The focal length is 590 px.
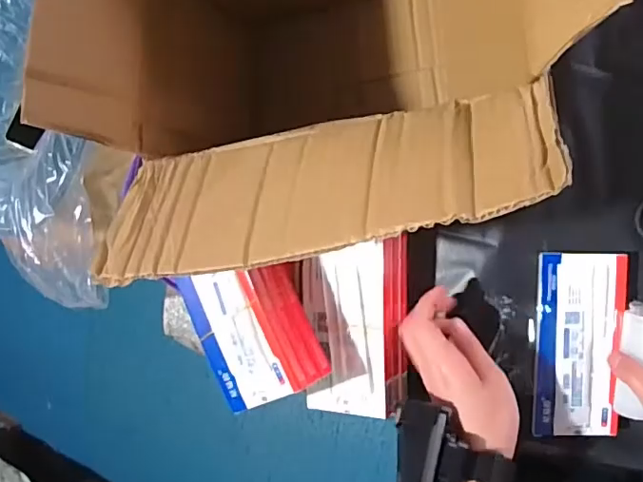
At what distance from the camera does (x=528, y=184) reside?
228 mm

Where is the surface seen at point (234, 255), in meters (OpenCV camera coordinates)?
(-0.044, 0.008, 0.294)

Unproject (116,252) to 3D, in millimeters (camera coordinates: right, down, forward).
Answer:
(-125, 10, 338)

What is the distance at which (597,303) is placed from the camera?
42.7 centimetres

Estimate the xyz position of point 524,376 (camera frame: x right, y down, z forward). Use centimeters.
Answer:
(15.9, 11.3, 44.9)

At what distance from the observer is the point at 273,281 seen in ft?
1.515

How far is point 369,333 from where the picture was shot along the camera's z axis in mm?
459

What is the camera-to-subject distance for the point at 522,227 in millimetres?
460

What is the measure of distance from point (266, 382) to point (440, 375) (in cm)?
12.9

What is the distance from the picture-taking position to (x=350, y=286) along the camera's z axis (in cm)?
46.2

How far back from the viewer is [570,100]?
1.465 ft

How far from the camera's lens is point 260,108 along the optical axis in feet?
1.641

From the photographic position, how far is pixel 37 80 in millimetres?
323
